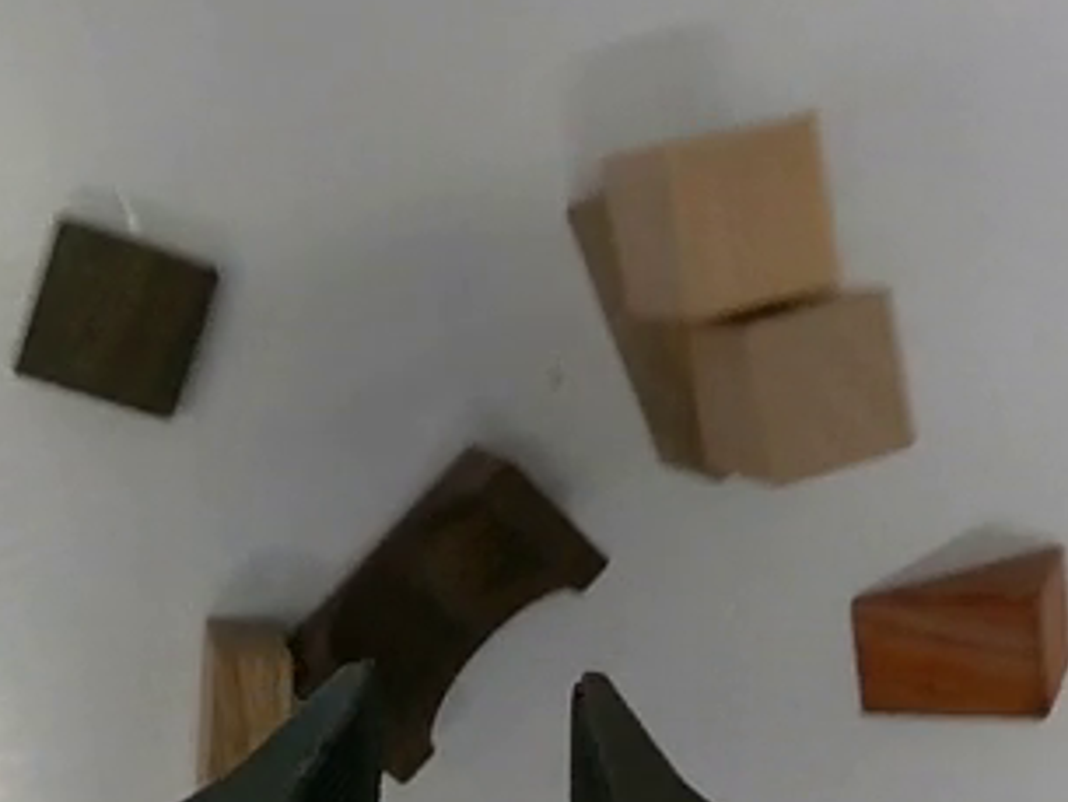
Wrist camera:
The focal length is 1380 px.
In this frame rotated by 180 degrees, is the dark block located at (120,309) to the left or right of the tan cube located at (719,211)?
right
Which half of the picture (left or right) would you mask so that the dark block located at (120,309) stays visible?
right
